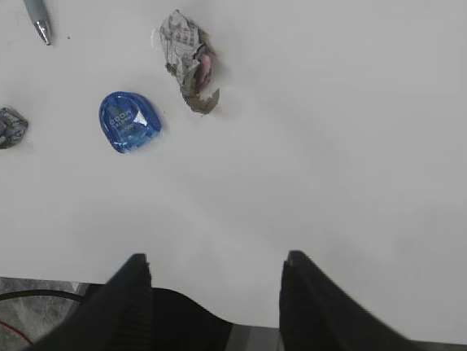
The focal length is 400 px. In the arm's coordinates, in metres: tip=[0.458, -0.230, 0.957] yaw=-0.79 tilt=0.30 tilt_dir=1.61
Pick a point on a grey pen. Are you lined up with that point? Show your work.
Grey pen: at (37, 11)
Spot straight below the gripper: (262, 165)
Error right in the image ≈ -0.162 m
Error up in the image ≈ 0.105 m
Image right, in the arm's axes = (cos(yaw), sin(yaw)) = (cos(-0.79), sin(-0.79)) = (0.704, -0.710)
Image up, in the arm's axes = (-sin(yaw), cos(yaw)) = (0.710, 0.704)
Move = error right * image right + error up * image up = -0.162 * (0.704, -0.710) + 0.105 * (0.710, 0.704) = (-0.039, 0.189) m
New position = tip + move = (0.458, -0.230) + (-0.039, 0.189) = (0.419, -0.041) m
Distance to move = sqrt((-0.039)^2 + 0.189^2) = 0.193 m
Lined up (within 0.02 m)? 0.193 >= 0.02, so no
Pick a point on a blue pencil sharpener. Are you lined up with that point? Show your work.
Blue pencil sharpener: at (129, 121)
Spot straight below the gripper: (262, 165)
Error right in the image ≈ -0.090 m
Error up in the image ≈ 0.030 m
Image right, in the arm's axes = (cos(yaw), sin(yaw)) = (cos(-0.79), sin(-0.79)) = (0.704, -0.710)
Image up, in the arm's axes = (-sin(yaw), cos(yaw)) = (0.710, 0.704)
Move = error right * image right + error up * image up = -0.090 * (0.704, -0.710) + 0.030 * (0.710, 0.704) = (-0.042, 0.085) m
New position = tip + move = (0.458, -0.230) + (-0.042, 0.085) = (0.416, -0.145) m
Distance to move = sqrt((-0.042)^2 + 0.085^2) = 0.095 m
Lined up (within 0.02 m)? 0.095 >= 0.02, so no
